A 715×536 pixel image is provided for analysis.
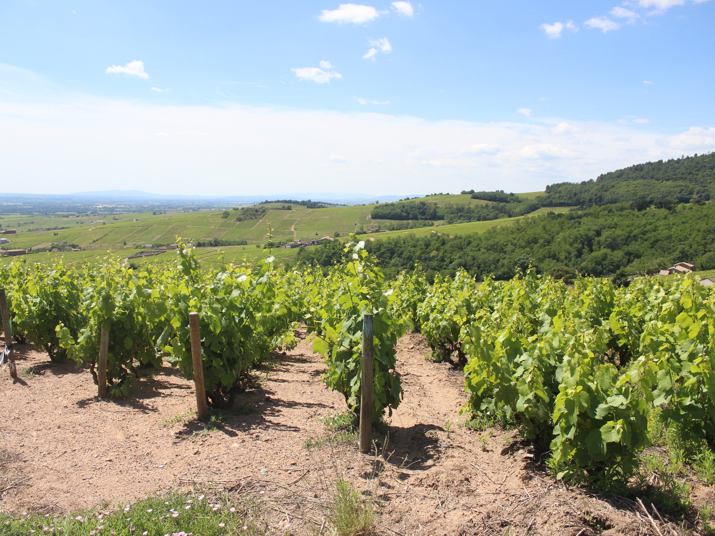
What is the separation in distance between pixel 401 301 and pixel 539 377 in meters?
7.29

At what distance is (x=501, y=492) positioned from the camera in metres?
3.58

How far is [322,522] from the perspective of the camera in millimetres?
3161

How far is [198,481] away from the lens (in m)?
3.66

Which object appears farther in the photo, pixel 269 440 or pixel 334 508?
pixel 269 440

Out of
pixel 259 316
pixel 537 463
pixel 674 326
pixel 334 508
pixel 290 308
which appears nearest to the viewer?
pixel 334 508

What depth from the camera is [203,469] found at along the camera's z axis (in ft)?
12.8

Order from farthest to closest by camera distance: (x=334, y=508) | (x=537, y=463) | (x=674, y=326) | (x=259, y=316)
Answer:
(x=259, y=316) > (x=674, y=326) > (x=537, y=463) > (x=334, y=508)

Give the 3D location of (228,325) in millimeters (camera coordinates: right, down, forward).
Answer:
(-1633, 727, 5162)

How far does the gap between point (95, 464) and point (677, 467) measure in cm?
544

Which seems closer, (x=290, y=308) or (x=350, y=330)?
(x=350, y=330)

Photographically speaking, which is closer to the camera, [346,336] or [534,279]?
[346,336]

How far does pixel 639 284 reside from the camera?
867 centimetres

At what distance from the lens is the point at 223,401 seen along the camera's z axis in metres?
5.43

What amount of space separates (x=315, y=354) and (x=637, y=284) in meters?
7.05

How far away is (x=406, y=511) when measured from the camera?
3.37 metres

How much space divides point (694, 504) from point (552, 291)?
522cm

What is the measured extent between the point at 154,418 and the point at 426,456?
338cm

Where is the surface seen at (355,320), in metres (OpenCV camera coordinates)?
(-0.02, 0.57, 4.48)

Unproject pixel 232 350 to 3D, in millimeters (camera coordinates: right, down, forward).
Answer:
(-1644, 1092, 5373)

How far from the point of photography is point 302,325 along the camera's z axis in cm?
1320

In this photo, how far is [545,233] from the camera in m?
65.4

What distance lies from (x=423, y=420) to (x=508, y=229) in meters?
70.8
